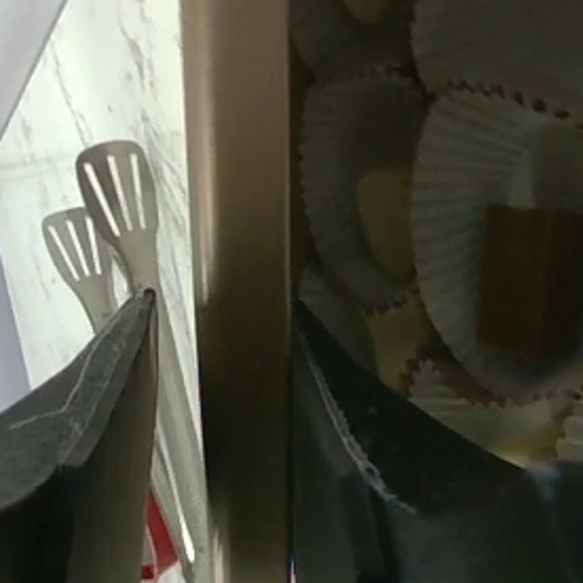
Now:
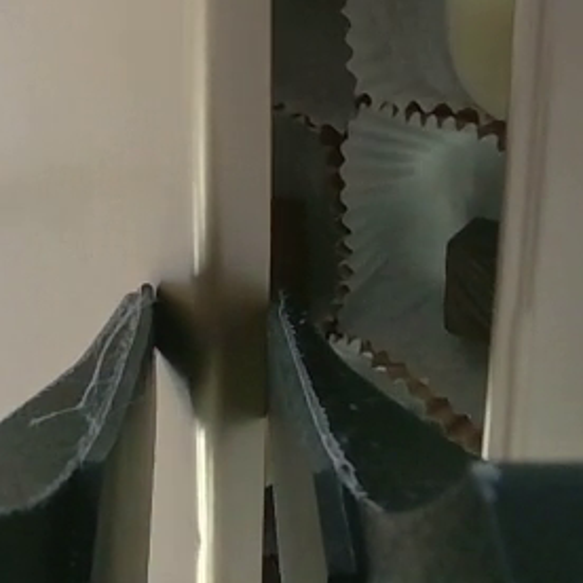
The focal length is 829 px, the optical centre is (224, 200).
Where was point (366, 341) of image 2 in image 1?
out of view
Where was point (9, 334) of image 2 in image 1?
hidden
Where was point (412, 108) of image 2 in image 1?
out of view
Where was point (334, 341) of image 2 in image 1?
out of view
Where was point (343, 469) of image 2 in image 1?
on the gripper
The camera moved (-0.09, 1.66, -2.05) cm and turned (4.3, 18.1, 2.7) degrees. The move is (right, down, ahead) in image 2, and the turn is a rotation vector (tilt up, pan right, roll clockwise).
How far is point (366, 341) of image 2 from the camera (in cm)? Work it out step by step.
In image 1: out of view, so can't triangulate
Depth by eye: about 19.9 cm
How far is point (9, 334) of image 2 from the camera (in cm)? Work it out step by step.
In image 1: hidden, so can't triangulate
Depth by eye: about 23.5 cm
